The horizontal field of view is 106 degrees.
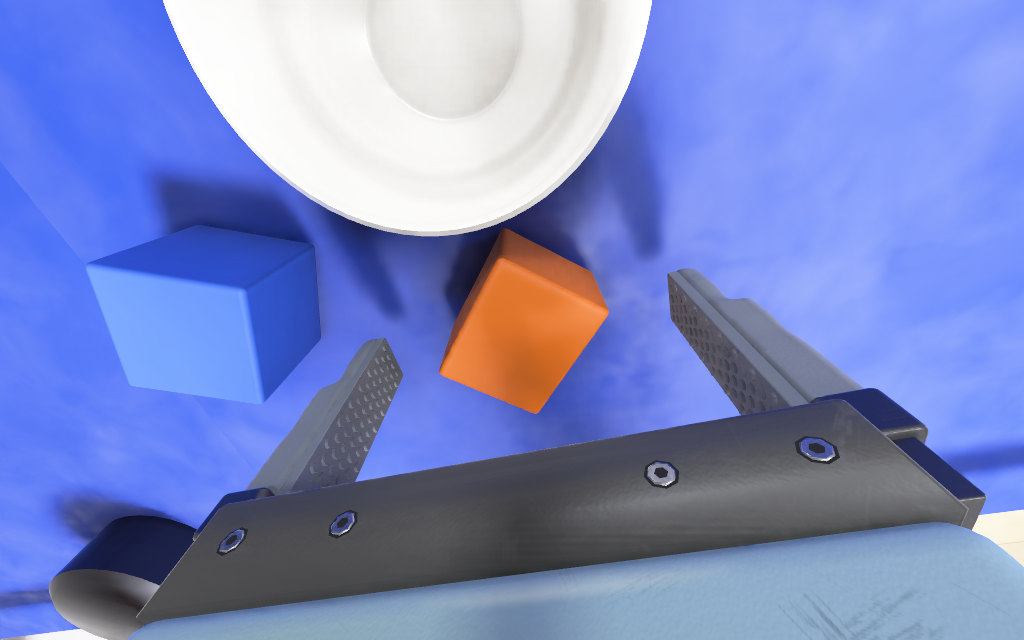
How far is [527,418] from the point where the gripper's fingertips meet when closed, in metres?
0.079

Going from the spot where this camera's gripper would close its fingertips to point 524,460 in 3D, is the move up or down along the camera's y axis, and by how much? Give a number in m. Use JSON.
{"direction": "down", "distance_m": 0.020}

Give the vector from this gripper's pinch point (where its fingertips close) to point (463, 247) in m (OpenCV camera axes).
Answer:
(-0.026, -0.035, 0.015)

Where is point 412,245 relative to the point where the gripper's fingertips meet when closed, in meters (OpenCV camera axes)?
(-0.048, -0.036, 0.015)

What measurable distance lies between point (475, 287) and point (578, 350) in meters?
0.049

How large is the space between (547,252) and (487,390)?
0.062 metres

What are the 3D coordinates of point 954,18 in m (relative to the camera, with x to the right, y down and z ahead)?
(0.146, -0.099, 0.127)

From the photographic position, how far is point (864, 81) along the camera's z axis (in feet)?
0.445

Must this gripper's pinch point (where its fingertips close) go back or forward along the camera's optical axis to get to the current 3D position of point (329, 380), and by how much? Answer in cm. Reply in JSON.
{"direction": "forward", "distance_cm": 5.1}

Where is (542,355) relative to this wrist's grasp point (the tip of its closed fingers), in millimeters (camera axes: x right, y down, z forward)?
(6, 10, -7)

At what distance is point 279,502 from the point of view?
7.0cm

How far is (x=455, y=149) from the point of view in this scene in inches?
5.37

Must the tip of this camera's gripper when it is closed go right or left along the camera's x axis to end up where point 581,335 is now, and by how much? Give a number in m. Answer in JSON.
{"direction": "right", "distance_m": 0.020}

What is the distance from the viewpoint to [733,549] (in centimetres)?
4.5

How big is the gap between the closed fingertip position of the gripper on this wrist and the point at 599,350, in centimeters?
5.5

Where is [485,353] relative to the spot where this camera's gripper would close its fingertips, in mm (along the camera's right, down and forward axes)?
(-15, 10, -7)

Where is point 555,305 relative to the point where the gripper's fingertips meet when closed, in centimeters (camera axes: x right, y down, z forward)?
(1.0, -0.8, -1.7)

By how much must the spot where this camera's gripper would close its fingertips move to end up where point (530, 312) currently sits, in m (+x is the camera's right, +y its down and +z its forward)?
(0.001, -0.006, -0.016)

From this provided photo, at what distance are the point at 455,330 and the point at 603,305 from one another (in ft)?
0.200

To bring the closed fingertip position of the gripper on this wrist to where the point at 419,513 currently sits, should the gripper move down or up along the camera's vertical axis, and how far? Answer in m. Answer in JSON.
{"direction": "down", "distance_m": 0.027}
